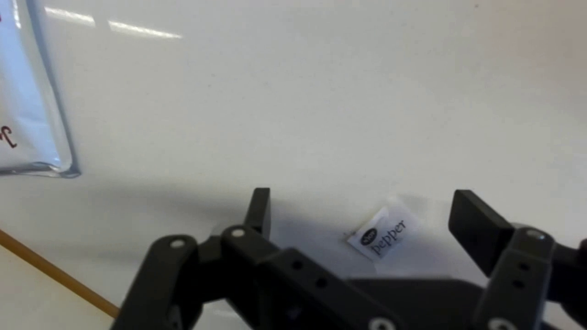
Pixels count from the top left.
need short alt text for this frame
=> Black gripper above a small pepper packet
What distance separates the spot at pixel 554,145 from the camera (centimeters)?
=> 17.9
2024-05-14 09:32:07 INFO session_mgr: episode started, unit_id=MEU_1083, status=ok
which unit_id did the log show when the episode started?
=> The log shows unit_id MEU_1083.
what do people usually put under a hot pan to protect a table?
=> a trivet
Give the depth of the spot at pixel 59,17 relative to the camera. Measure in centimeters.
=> 15.5
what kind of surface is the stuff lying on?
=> a shiny, pale, flat surface
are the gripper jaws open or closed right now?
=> open
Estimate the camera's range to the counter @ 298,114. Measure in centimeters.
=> 17.2
